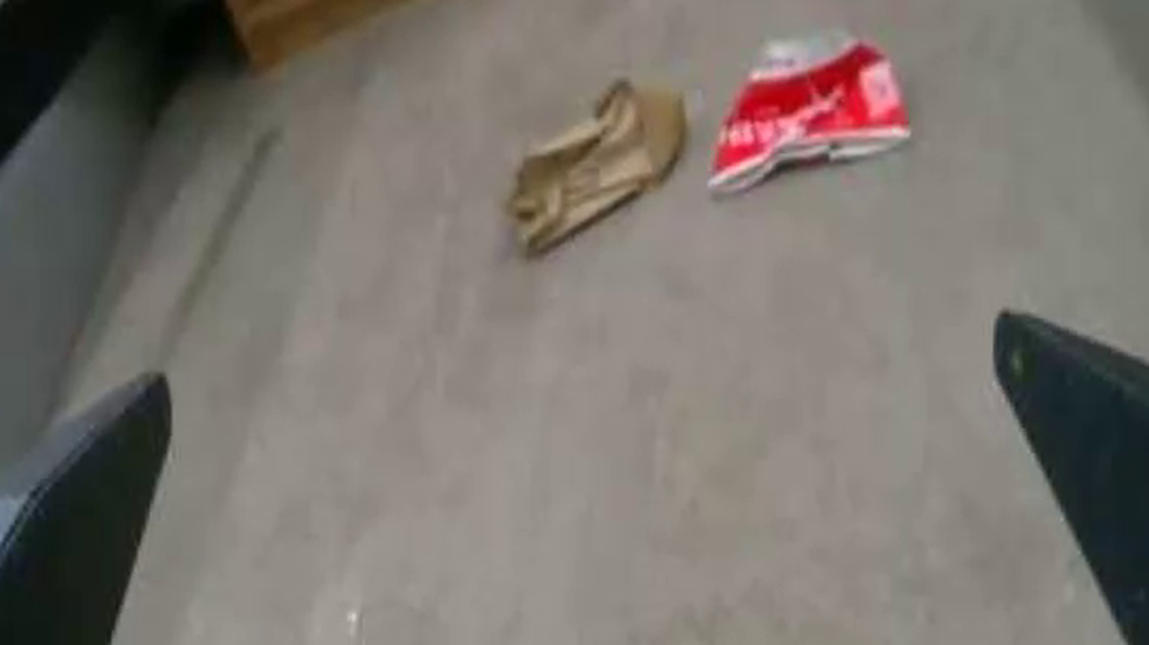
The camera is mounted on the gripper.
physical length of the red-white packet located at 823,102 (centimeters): 14.7
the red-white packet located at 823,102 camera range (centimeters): 87.6
